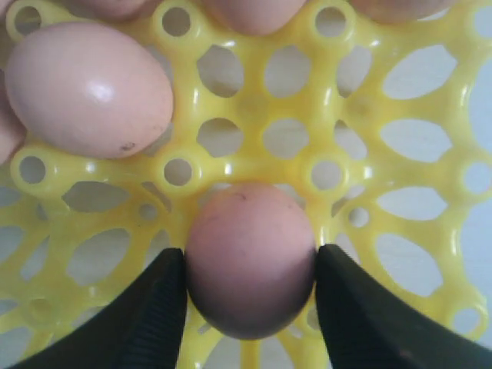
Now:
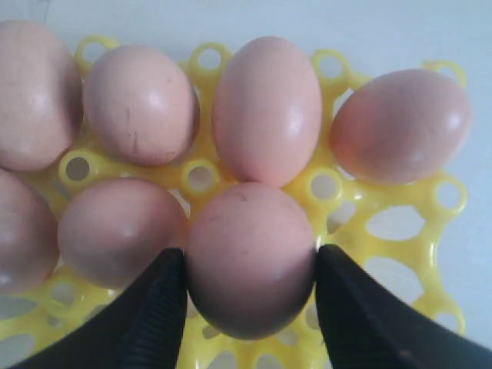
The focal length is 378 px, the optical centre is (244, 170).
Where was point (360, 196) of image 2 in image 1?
[377, 42]
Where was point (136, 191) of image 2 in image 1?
[94, 31]
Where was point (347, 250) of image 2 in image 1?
[359, 119]
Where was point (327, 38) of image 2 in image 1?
out of view
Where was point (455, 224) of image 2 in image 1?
[486, 85]
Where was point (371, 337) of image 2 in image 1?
on the gripper
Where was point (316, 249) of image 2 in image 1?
on the gripper
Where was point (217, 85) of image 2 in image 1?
out of view
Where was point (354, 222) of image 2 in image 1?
[368, 83]
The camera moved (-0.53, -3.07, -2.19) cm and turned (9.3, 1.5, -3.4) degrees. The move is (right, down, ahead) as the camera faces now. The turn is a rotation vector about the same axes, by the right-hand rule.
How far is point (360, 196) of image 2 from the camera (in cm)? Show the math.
Same point in image 1: (377, 42)
Lens distortion: small
Without the rotation = (377, 42) rotated by (-9.3, -1.5, 3.4) degrees = (366, 115)
Shift in y = 115 - 196 = -81 px
Pixels from centre = 115 - 170 = -55 px
Depth = (focal length * move down - pixels from centre * move ahead) / shift = (378 * (-3.07) - (-55) * (-2.19)) / (-81) = (-1160.46 - 120.45) / (-81) = -1280.91 / (-81) = 15.8 cm
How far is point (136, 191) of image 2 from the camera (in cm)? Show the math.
Same point in image 1: (94, 31)
Lens distortion: small
Without the rotation = (94, 31) rotated by (-9.3, -1.5, 3.4) degrees = (96, 88)
Shift in y = 88 - 191 = -103 px
Pixels from centre = 88 - 170 = -82 px
Depth = (focal length * move down - pixels from centre * move ahead) / shift = (378 * (-3.07) - (-82) * (-2.19)) / (-103) = (-1160.46 - 179.58) / (-103) = -1340.04 / (-103) = 13.0 cm
